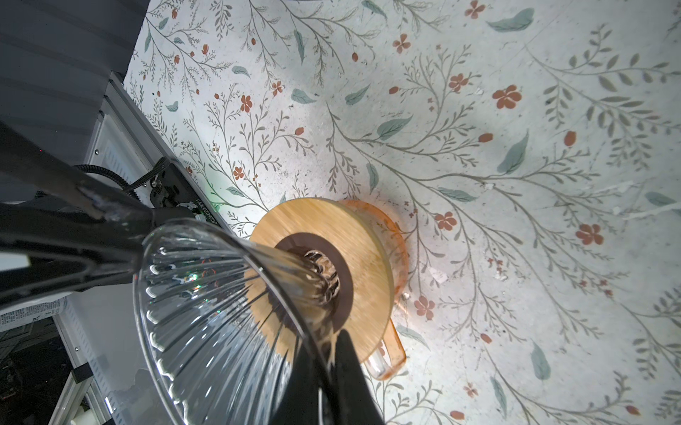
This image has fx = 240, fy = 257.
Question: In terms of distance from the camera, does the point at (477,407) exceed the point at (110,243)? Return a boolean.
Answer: True

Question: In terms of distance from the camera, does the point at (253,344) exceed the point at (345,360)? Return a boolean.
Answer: True

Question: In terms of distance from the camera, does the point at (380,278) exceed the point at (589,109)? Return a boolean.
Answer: False

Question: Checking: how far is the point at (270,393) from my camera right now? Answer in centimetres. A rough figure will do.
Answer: Around 11 cm

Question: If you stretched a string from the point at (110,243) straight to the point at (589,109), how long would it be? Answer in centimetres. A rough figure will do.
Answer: Around 27 cm

